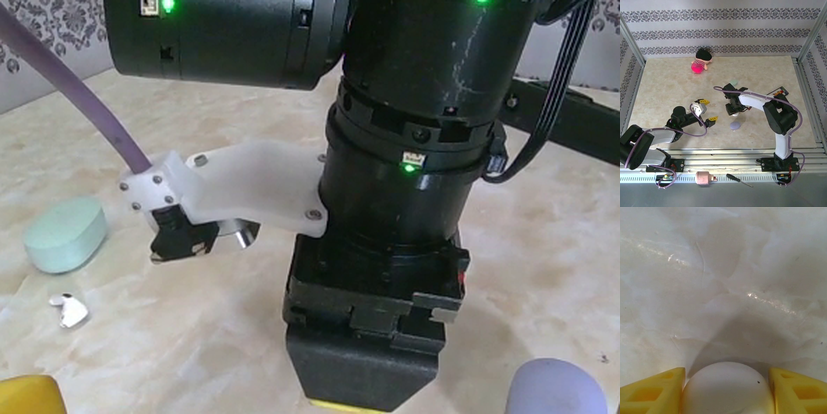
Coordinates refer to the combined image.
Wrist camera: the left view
Input: Could you tell me the width of the mint case @ <66, 231> (centimetres)? Tell me briefly.
Output: Best guess: 5.3 centimeters.
Input: I'd like the distance from the camera to the mint case @ <66, 231>. Use centimetres. Tell me briefly.
Output: Approximately 34.9 centimeters.
Input: Give the depth of the whitish earbud @ <70, 312> relative to the camera. Use centimetres. Tell me briefly.
Output: Estimated at 31.1 centimeters.
